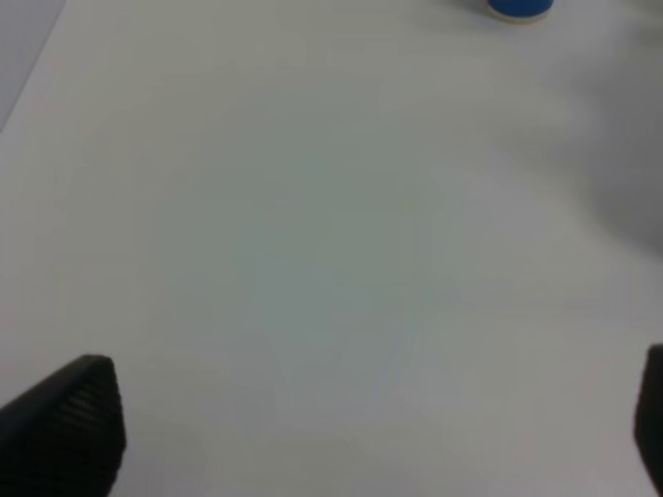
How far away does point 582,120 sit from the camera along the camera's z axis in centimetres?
47.2

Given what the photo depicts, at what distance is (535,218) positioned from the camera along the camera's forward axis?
42.4 cm

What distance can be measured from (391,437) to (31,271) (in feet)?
0.806

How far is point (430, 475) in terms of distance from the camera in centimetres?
33.5

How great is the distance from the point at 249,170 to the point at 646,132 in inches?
11.49

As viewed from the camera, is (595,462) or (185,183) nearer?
(595,462)

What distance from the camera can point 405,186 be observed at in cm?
43.8

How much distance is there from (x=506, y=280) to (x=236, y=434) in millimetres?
189

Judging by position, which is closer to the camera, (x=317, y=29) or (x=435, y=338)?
(x=435, y=338)

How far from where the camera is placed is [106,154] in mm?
454

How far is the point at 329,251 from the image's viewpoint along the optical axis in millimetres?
410

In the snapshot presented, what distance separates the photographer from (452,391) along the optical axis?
0.359m

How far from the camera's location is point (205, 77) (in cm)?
49.7

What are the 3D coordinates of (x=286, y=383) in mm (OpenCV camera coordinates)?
(-25, 79, 361)

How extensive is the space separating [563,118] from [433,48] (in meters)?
0.119

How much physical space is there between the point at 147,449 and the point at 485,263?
230 mm

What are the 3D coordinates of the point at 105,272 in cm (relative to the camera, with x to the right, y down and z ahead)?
(-14.2, 1.8, 40.1)

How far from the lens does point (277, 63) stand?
50.4 centimetres

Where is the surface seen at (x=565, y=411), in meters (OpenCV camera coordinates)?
(0.131, 0.093, 0.354)

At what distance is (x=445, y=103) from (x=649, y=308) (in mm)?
204

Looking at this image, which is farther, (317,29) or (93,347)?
(317,29)
